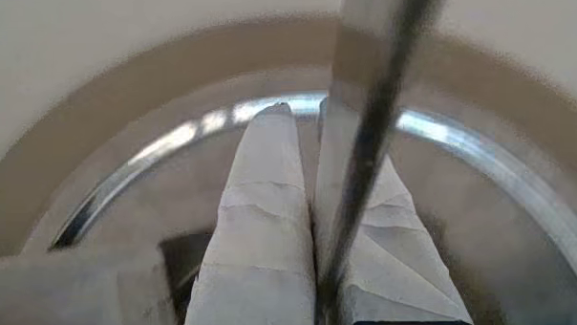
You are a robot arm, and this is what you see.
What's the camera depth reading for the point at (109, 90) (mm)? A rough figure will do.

~267 mm

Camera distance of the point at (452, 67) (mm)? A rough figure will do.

~263 mm

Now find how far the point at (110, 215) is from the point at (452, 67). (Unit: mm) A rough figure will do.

~153 mm

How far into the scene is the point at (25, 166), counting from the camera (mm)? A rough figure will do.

~255 mm

